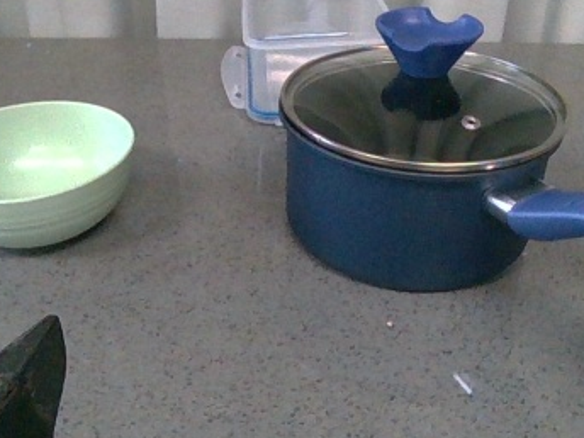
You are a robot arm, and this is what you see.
Query: Let me check the distance from the lidded pot located at [418, 184] to the green bowl located at [28, 174]. Use cm. Digits only.
Result: 28.7
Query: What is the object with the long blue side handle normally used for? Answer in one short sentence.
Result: It is used for cooking food on a stove.
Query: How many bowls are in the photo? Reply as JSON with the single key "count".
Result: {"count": 1}
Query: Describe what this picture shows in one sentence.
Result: A dark blue pot with a glass lid, a pale green bowl and a clear plastic container sit on a speckled grey surface, with a dark gripper part at the lower left.
